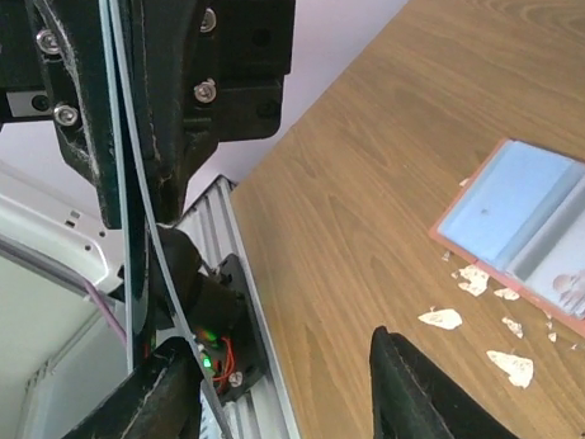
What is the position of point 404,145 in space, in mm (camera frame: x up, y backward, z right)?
(79, -523, 118)

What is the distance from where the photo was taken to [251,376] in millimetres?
487

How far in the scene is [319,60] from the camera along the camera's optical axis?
746 millimetres

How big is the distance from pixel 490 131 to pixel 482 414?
1.377 ft

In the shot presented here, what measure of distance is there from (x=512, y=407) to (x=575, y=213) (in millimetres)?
133

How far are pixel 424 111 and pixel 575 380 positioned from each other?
12.44 inches

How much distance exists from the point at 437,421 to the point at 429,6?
66.8 centimetres

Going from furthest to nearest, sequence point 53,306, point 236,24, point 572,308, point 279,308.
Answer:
1. point 53,306
2. point 279,308
3. point 572,308
4. point 236,24

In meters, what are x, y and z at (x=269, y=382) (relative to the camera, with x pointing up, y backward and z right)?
(-0.154, -0.480, -0.022)

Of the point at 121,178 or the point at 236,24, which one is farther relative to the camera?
the point at 236,24

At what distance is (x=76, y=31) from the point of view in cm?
9.6

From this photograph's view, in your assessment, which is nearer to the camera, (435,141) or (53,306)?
(435,141)

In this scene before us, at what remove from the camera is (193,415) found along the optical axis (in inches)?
3.83

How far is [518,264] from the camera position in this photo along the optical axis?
1.127ft

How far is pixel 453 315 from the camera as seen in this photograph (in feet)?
1.22

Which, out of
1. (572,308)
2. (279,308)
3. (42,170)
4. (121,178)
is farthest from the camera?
(42,170)

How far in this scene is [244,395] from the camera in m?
0.50

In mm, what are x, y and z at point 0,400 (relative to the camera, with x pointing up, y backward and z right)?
(-353, -972, -571)

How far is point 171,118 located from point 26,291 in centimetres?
90.7

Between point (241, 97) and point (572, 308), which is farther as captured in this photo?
point (572, 308)

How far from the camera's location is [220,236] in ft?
2.37

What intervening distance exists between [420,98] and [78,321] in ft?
2.42

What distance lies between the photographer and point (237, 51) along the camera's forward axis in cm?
15.7
